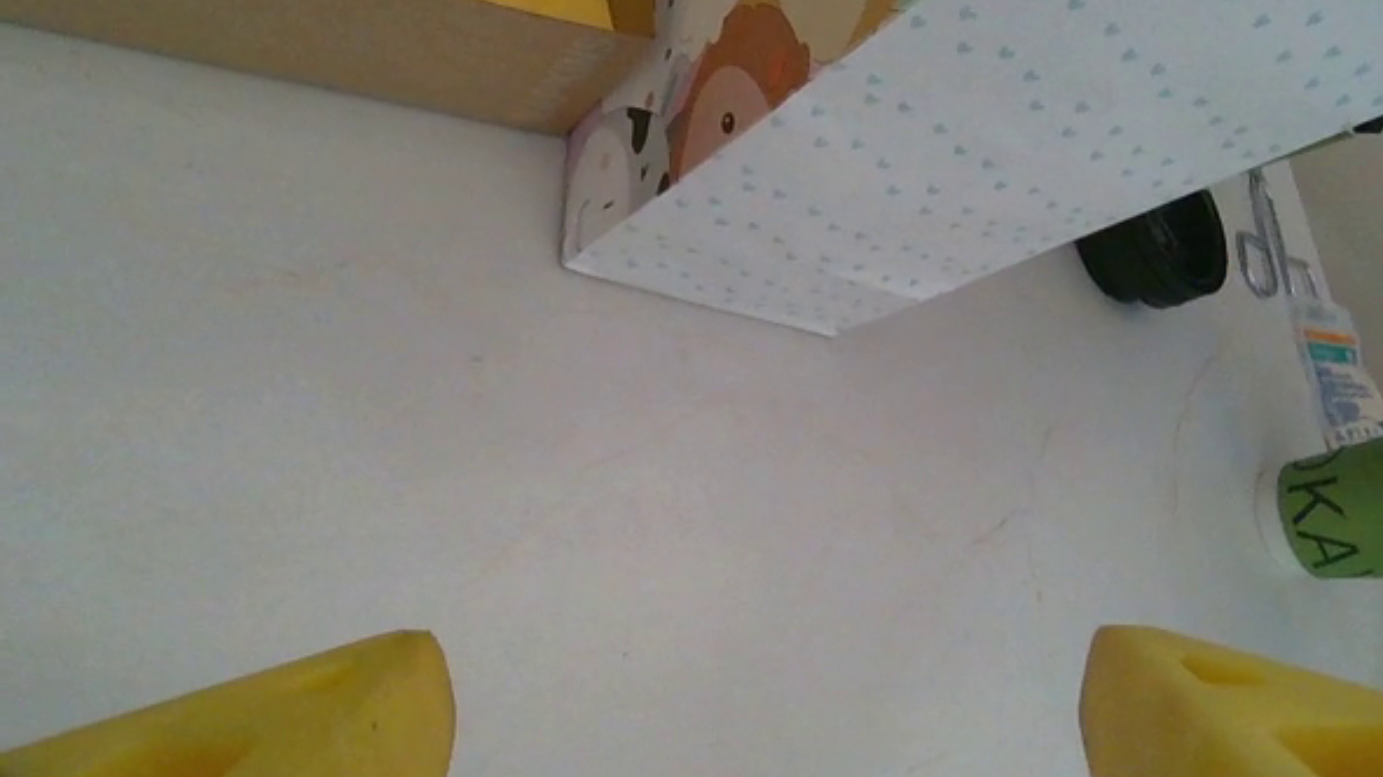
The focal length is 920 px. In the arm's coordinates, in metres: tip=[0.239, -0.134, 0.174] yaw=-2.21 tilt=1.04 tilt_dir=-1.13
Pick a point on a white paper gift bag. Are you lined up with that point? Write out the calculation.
White paper gift bag: at (1007, 33)
Where the gripper would land, going straight down: (324, 714)
Offset right in the image ~ 0.068 m
Offset up in the image ~ 0.124 m
Image right, in the arm's axes = (cos(yaw), sin(yaw)) = (cos(-2.21), sin(-2.21)) = (-0.597, -0.803)
Image up, in the arm's axes = (-sin(yaw), cos(yaw)) = (0.803, -0.597)
Move = offset right * image right + offset up * image up = 0.068 * (-0.597, -0.803) + 0.124 * (0.803, -0.597) = (0.059, -0.129) m
Goal = tip + move = (0.239, -0.134) + (0.059, -0.129) = (0.298, -0.263) m
Distance to move = sqrt(0.059**2 + (-0.129)**2) = 0.142 m
Lined up (within 0.02 m)? 0.142 >= 0.02, so no
